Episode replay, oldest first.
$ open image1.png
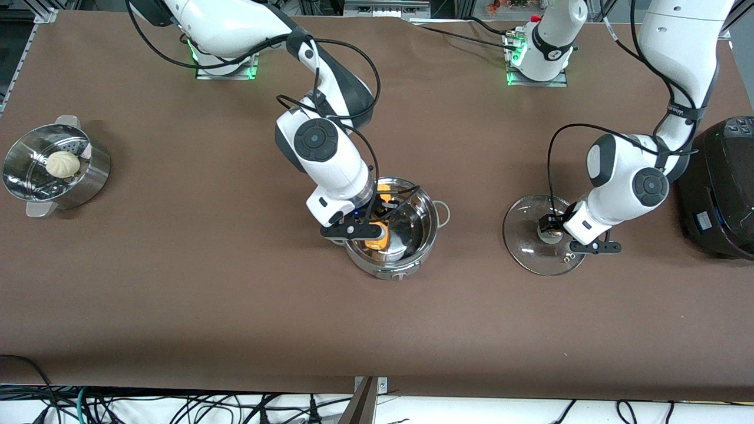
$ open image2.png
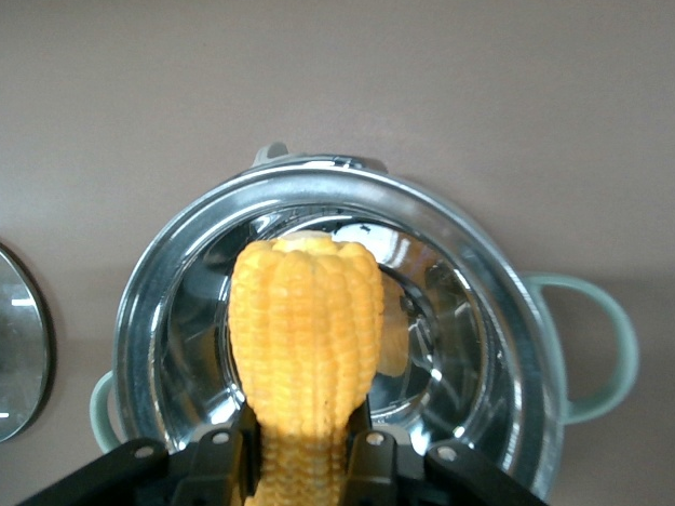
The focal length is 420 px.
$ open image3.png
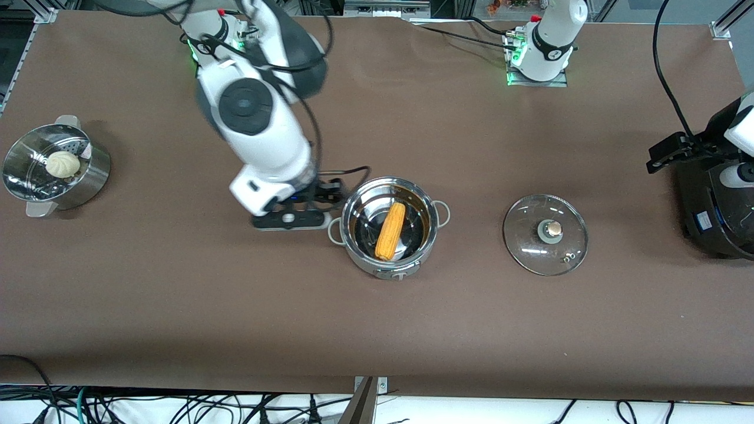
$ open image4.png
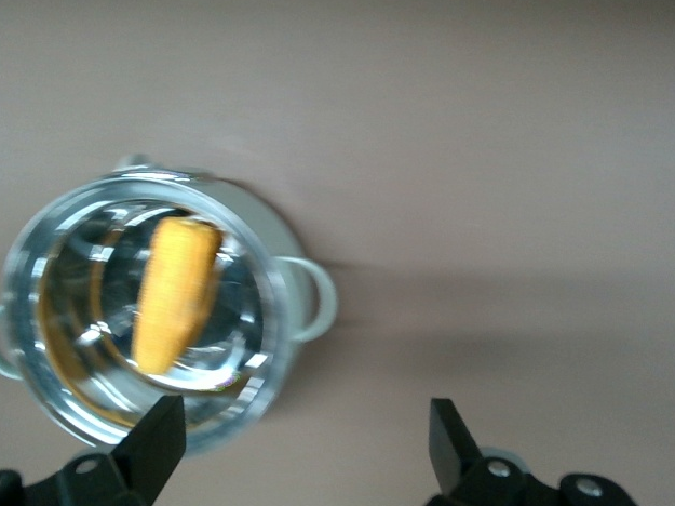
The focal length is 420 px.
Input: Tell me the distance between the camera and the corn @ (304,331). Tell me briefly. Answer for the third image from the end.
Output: It's roughly 11.7 centimeters from the lens.
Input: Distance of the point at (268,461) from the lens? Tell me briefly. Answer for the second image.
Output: 12.6 centimeters, roughly.
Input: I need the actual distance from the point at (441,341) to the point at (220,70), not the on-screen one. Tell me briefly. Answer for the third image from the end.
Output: Around 28.2 centimeters.
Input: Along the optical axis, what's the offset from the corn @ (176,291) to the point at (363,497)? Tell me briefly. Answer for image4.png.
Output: Roughly 12.0 centimeters farther from the camera.
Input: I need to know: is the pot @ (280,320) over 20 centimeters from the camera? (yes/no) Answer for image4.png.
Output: Yes
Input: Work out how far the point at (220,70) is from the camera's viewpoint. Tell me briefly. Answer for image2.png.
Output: It's roughly 35.5 centimeters from the lens.
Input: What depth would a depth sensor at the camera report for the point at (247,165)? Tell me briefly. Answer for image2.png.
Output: It's 35.5 centimeters away.
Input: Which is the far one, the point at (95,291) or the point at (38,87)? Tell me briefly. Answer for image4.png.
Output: The point at (38,87).
